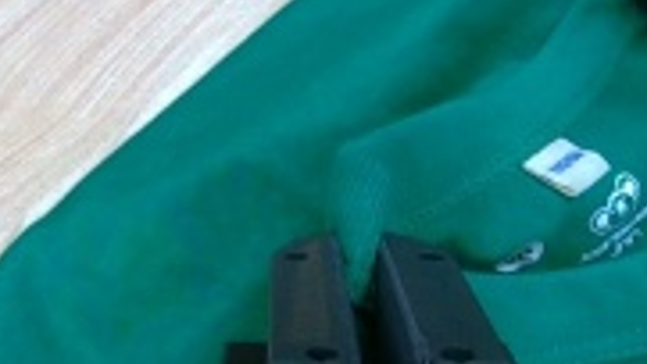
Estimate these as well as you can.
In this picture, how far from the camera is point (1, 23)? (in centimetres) 22.4
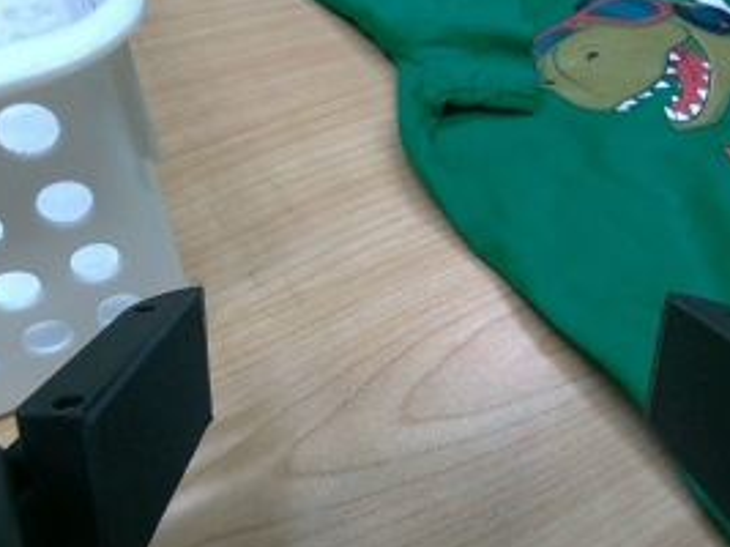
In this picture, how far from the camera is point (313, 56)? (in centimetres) 24.2
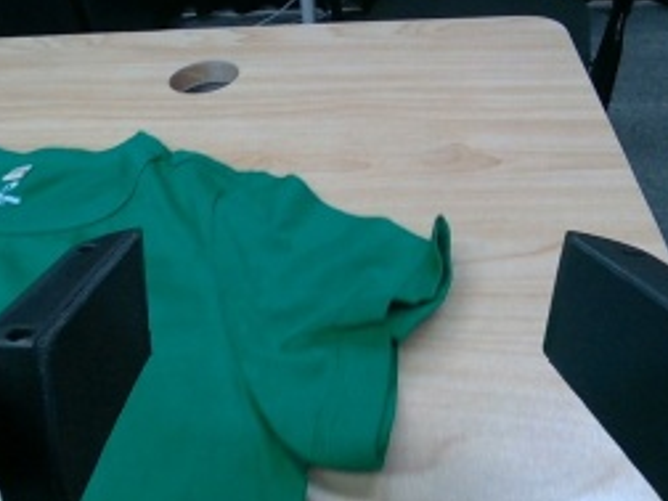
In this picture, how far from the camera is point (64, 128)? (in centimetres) 35.9
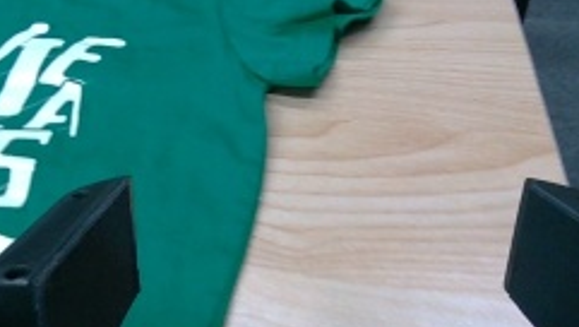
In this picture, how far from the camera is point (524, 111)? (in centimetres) 24.3
